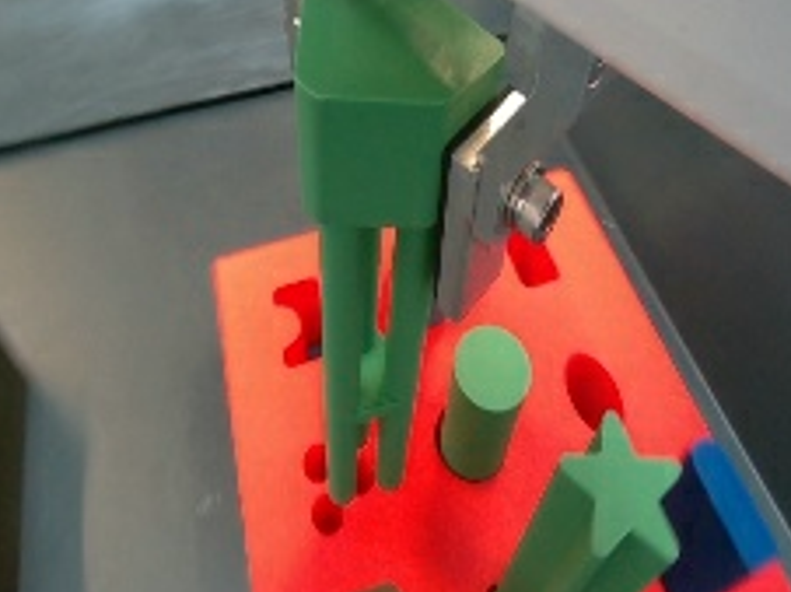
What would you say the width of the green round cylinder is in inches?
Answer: 1.1 in
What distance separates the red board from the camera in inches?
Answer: 9.7 in
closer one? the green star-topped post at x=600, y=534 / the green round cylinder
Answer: The green star-topped post
